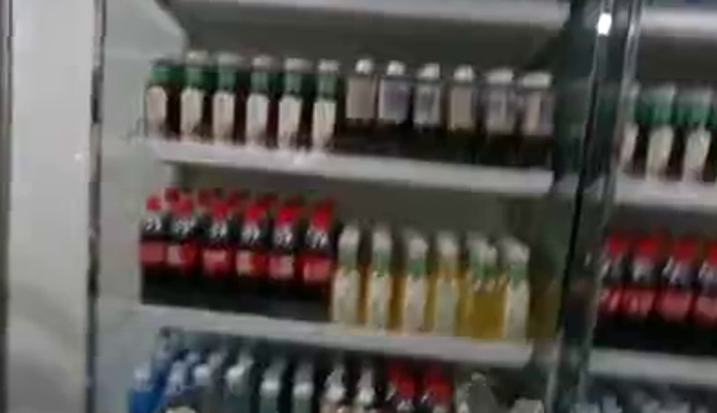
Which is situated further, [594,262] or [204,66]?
[204,66]

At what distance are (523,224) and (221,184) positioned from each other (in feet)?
2.64

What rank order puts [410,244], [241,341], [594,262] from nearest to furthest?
[594,262]
[410,244]
[241,341]

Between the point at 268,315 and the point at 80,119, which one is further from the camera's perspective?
the point at 80,119

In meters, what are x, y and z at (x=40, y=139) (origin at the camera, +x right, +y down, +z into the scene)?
(-1.002, -0.211, 1.879)

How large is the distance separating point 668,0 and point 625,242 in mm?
488

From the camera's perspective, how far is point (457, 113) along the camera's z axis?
1.28m

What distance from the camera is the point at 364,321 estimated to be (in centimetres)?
128.1

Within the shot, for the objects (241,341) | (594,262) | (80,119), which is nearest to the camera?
(594,262)

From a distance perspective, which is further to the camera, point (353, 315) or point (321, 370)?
point (321, 370)

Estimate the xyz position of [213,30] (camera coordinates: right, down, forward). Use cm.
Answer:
(-36.8, -44.2, 155.6)

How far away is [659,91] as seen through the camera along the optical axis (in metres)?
1.27

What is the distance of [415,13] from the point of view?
126.4cm

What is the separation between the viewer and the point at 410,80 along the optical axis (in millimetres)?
1282

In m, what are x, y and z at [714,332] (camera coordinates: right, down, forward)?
(0.755, 0.267, 1.283)

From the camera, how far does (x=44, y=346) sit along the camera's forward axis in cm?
192.1

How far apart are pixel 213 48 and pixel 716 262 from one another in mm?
1276

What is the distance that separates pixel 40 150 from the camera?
1881 millimetres

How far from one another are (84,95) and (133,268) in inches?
30.08

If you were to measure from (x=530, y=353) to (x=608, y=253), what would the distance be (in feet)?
0.88

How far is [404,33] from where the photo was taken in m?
1.47

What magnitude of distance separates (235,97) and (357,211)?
484mm

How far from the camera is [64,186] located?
6.173 ft
